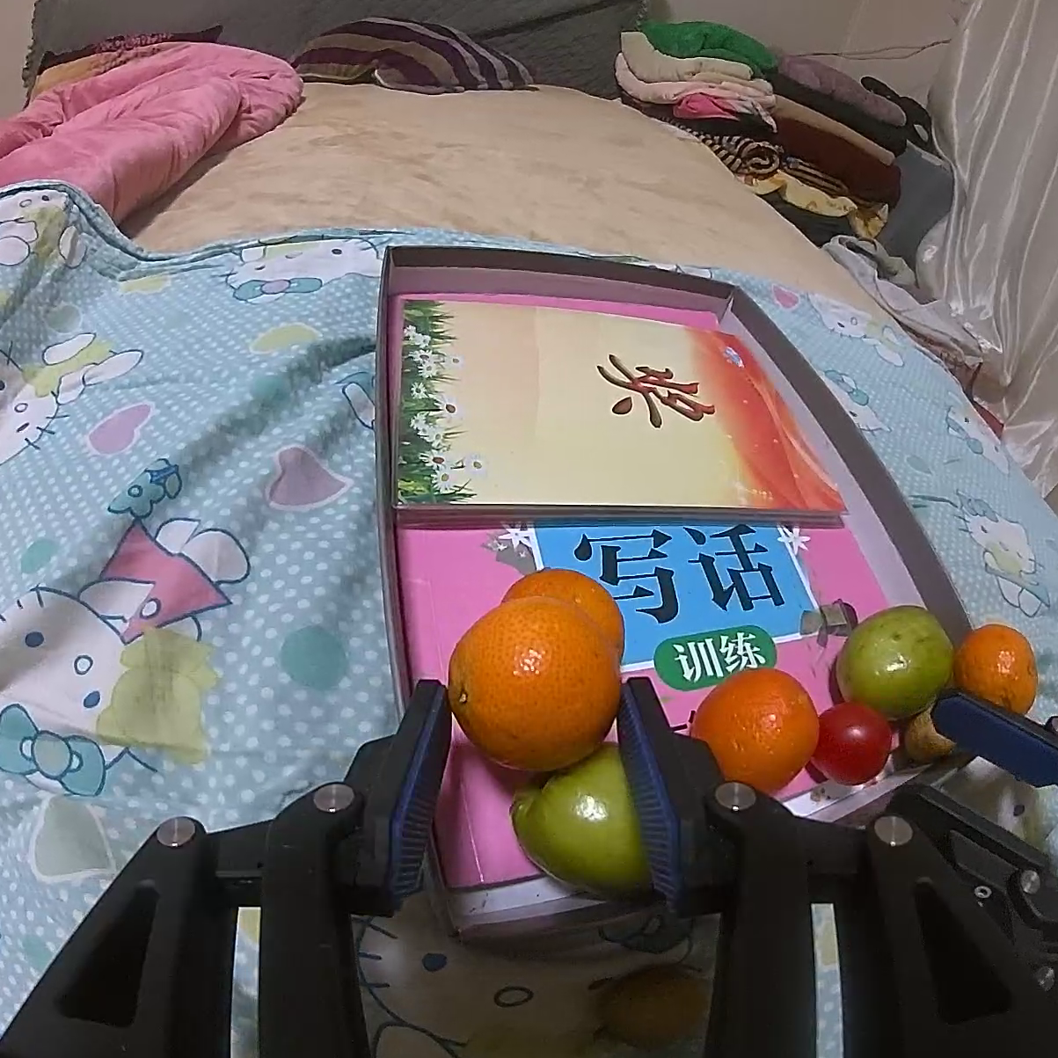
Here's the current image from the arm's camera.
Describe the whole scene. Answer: A shallow box on a bed holds a pale card or booklet with a red Chinese character, a pink book with Chinese writing, and several orange, green and red fruits. Black gripper jaws with blue pads are around an orange fruit at the front, and part of another gripper is visible on the right. Farther back are a tan bed cover, a pink quilted item, a striped pillow-like item and a stack of folded fabrics beside a shiny white curtain.
How far is the green fruit at (587, 819) away from the orange at (532, 695) (m)? Answer: 0.032 meters
Give me the depth of the orange at (532, 695). (Unit: m) Answer: 0.104 meters
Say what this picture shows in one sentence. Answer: A black gripper with blue pads is positioned around an orange fruit over a shallow box of books and fruit on a bed.
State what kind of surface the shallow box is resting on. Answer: It rests on a bed, on top of a light blue dotted cover printed with cartoon characters and hearts.
Which of these is closer to the viewer: the patterned bedspread at (101, 485) or the green fruit at (587, 819)? Answer: the green fruit
how wide would u say the orange at (532, 695) is
(Unit: m) Answer: 0.037 meters
